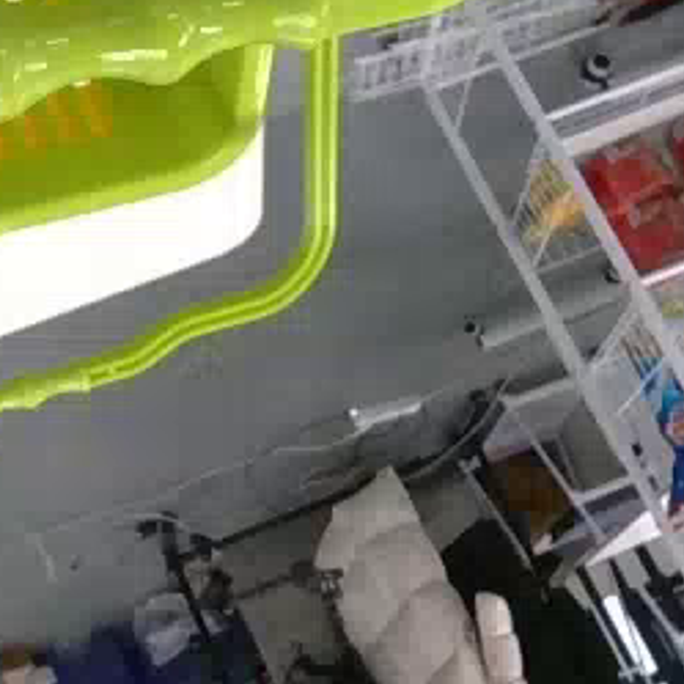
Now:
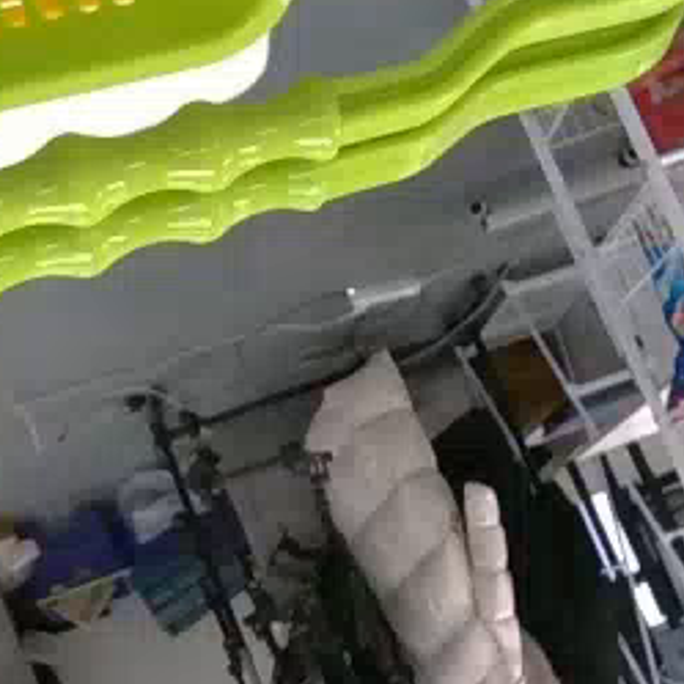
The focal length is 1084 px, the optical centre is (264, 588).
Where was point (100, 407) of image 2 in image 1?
[111, 535]
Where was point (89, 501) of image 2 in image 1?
[104, 627]
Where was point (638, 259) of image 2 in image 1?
[629, 373]
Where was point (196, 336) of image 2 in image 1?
[204, 462]
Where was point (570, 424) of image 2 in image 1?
[576, 531]
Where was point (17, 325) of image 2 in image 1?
[30, 459]
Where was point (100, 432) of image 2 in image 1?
[112, 559]
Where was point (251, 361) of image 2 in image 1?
[259, 483]
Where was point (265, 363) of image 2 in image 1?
[272, 485]
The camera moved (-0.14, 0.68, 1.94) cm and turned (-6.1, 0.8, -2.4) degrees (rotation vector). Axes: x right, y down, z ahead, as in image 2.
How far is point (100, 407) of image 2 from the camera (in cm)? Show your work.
Match in image 1: (111, 535)
Lens distortion: small
Without the rotation = (111, 535) rotated by (6.1, -0.8, 2.4) degrees = (99, 411)
Disparity in y = 411 - 407 = 4 px, too small to triangulate
Depth by eye ≈ 335.2 cm
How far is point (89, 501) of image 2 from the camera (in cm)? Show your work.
Match in image 1: (104, 627)
Lens distortion: small
Without the rotation = (104, 627) rotated by (6.1, -0.8, 2.4) degrees = (89, 504)
Disparity in y = 504 - 501 = 3 px, too small to triangulate
Depth by eye ≈ 419.5 cm
